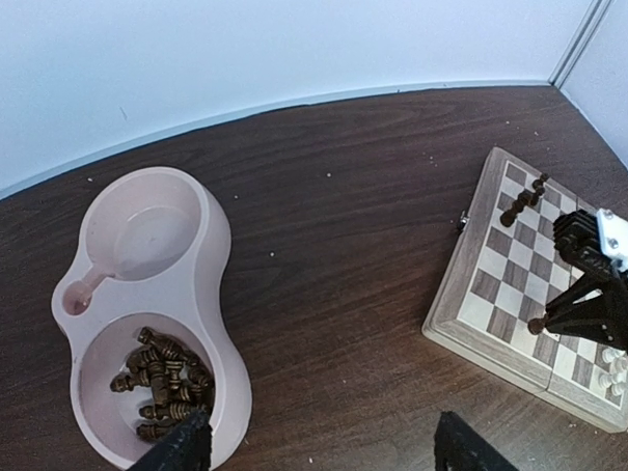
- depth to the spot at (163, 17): 326 mm
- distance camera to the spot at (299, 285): 336 mm
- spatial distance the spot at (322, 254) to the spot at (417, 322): 117 mm
